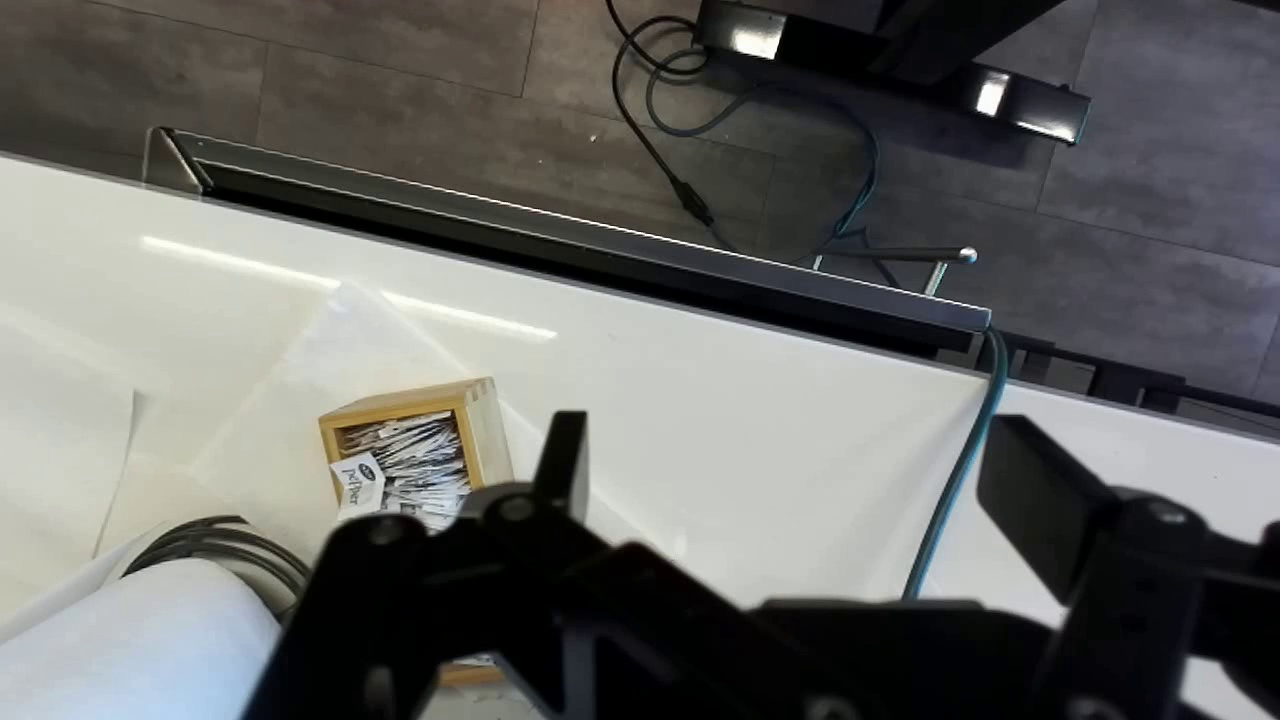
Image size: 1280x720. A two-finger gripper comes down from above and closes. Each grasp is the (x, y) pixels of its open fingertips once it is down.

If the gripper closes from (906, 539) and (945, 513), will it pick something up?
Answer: No

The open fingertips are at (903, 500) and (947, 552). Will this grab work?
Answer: Yes

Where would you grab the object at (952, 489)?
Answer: [[903, 520], [948, 532]]

